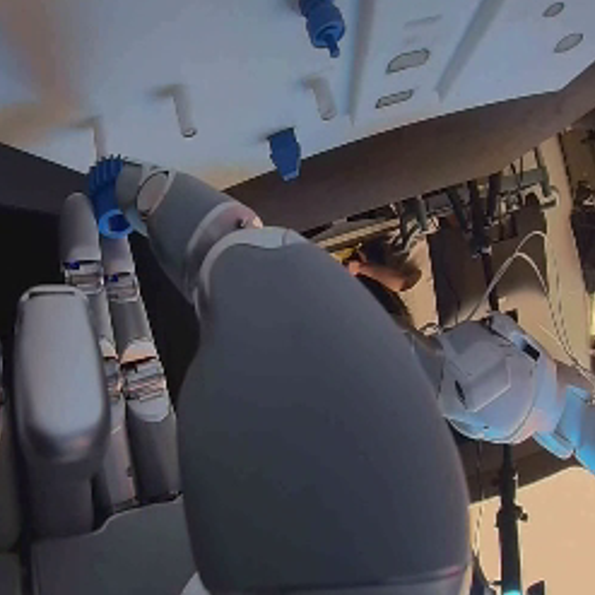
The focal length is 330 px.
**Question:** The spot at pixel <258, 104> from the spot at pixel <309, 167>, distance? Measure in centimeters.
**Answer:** 14.6 centimeters

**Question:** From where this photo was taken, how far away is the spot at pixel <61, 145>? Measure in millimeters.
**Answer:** 126 millimeters

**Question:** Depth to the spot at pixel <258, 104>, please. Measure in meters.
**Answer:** 0.171 meters

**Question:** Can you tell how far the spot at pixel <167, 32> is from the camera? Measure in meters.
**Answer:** 0.097 meters

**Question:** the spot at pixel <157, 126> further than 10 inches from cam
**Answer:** nope

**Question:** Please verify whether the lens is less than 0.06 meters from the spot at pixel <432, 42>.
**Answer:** nope

